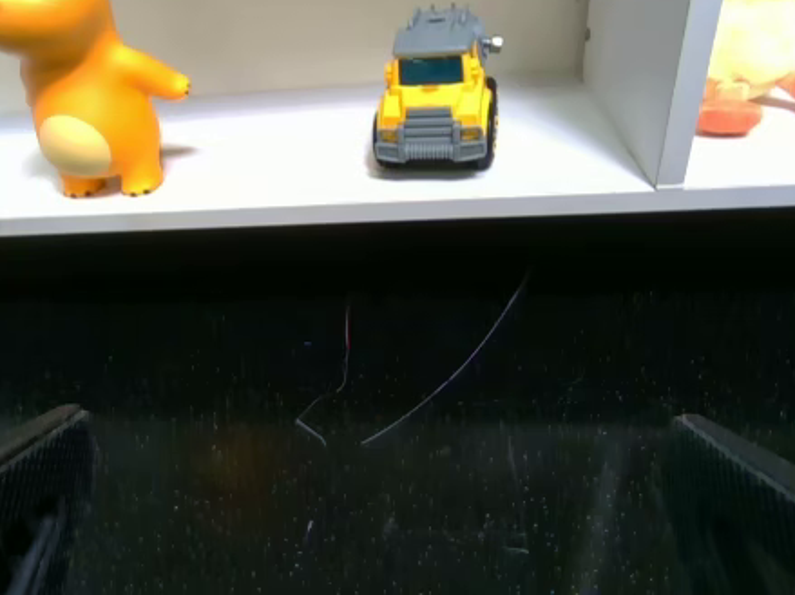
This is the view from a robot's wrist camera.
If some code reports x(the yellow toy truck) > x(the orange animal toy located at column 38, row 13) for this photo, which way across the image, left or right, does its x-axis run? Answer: right
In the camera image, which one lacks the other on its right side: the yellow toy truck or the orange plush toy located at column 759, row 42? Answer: the orange plush toy
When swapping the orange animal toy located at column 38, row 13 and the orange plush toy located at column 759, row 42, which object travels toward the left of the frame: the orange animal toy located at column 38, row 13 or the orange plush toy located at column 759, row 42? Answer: the orange plush toy
